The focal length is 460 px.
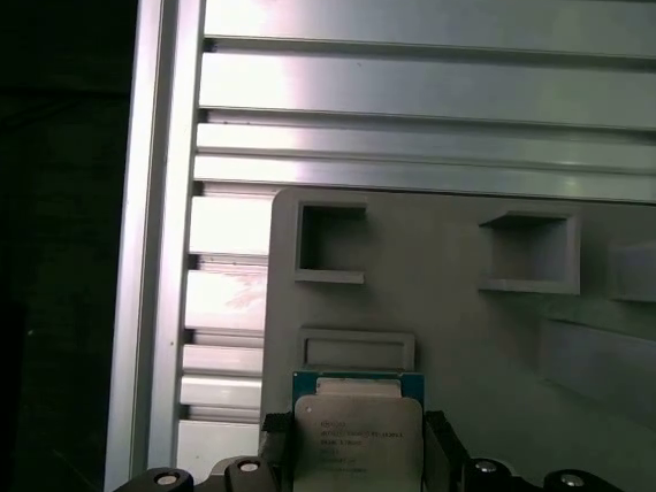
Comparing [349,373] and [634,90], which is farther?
[634,90]

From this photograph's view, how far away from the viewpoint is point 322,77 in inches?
9.81

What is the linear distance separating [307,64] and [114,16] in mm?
1098

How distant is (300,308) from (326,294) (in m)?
0.015

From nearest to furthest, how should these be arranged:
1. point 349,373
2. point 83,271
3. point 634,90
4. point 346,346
point 349,373
point 346,346
point 634,90
point 83,271

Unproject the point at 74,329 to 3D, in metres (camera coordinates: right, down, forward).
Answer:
(-0.599, 0.197, 1.070)

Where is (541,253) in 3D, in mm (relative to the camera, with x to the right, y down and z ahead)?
(104, 4, 221)

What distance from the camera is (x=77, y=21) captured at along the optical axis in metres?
1.110

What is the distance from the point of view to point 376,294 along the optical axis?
235mm

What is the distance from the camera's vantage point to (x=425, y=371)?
23.2cm

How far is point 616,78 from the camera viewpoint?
246 mm

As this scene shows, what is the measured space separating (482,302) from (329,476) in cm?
12.6

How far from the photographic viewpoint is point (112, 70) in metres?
1.102

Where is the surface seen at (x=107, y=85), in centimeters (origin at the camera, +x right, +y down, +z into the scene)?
(-53.2, -38.8, 110.1)

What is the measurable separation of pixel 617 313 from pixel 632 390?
8.4 cm

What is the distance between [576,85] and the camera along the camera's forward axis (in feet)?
0.809

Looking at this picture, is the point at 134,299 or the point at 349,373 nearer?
the point at 349,373

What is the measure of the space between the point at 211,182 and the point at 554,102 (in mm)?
191

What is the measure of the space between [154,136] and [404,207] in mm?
140

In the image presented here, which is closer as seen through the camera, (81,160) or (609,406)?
(609,406)

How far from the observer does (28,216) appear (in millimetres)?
1091

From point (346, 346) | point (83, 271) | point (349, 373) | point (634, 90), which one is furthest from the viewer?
point (83, 271)

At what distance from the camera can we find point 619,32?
248 mm
